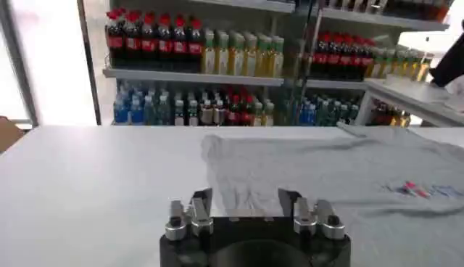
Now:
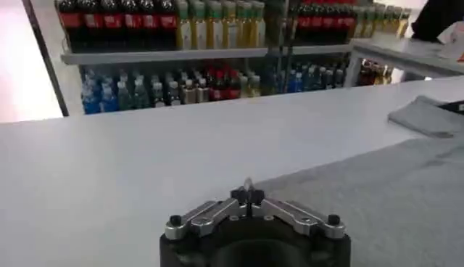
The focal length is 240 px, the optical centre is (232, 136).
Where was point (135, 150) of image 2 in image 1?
[131, 155]
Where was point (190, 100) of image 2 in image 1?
[206, 118]
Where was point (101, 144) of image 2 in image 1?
[109, 148]
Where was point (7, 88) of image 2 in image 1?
[58, 90]
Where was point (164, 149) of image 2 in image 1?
[151, 157]
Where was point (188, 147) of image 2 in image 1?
[169, 158]
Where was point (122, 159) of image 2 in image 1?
[120, 160]
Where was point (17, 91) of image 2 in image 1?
[65, 92]
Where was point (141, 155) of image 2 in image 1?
[134, 159]
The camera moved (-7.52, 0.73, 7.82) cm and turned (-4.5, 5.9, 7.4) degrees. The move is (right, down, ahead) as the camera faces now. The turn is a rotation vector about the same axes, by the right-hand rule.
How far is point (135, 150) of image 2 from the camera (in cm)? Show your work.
Same point in image 1: (131, 155)
Lens distortion: small
Corrected for the turn = (131, 155) rotated by (4.5, -5.9, -7.4) degrees = (103, 152)
Disparity in x = 103 − 135 = -32 px
Pixels from centre = 103 − 232 = -129 px
Depth = (focal length × move right − pixels from centre × move ahead) / disparity = (240 × (-7.52) − (-129) × 7.82) / (-32) = (-1804.8 − (-1008.78)) / (-32) = -796.02 / (-32) = 24.9 cm
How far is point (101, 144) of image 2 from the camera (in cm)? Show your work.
Same point in image 1: (109, 148)
Lens distortion: small
Corrected for the turn = (109, 148) rotated by (4.5, -5.9, -7.4) degrees = (78, 148)
Disparity in x = 78 − 101 = -23 px
Pixels from centre = 78 − 232 = -154 px
Depth = (focal length × move right − pixels from centre × move ahead) / disparity = (240 × (-7.52) − (-154) × 7.82) / (-23) = (-1804.8 − (-1204.28)) / (-23) = -600.52 / (-23) = 26.1 cm
